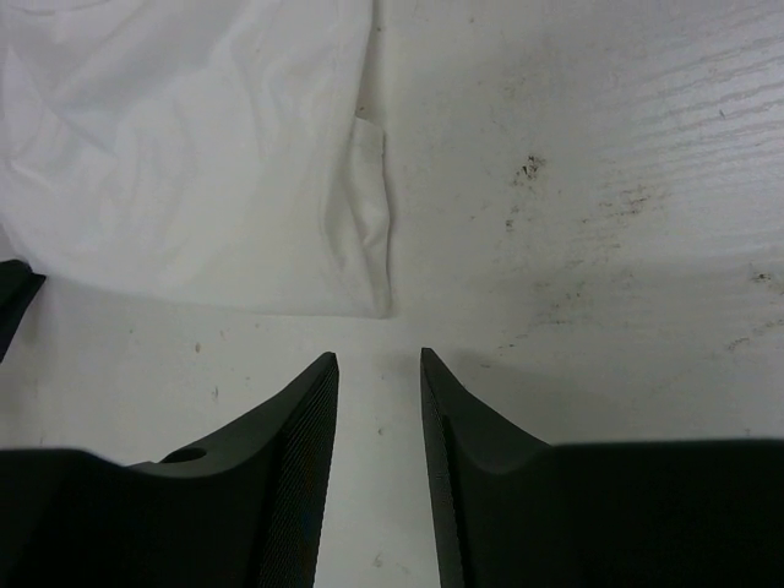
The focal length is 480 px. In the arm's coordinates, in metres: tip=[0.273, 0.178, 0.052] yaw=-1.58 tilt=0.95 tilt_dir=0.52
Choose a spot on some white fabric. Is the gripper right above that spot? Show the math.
White fabric: pixel (189, 156)
Where the gripper would land: (435, 342)
Offset right in the picture ≈ -0.139 m
Offset up in the picture ≈ 0.084 m
Picture right, in the arm's axes = (cos(yaw), sin(yaw)) = (cos(-1.58), sin(-1.58)) = (-0.009, -1.000)
Picture up, in the arm's axes = (-sin(yaw), cos(yaw)) = (1.000, -0.009)
Move = offset right * picture right + offset up * picture up = -0.139 * (-0.009, -1.000) + 0.084 * (1.000, -0.009) = (0.085, 0.138) m
Target = tip + move = (0.273, 0.178) + (0.085, 0.138) = (0.358, 0.316) m
Distance to move = sqrt(0.085^2 + 0.138^2) = 0.162 m
Lined up (within 0.02 m)? 0.162 >= 0.02, so no
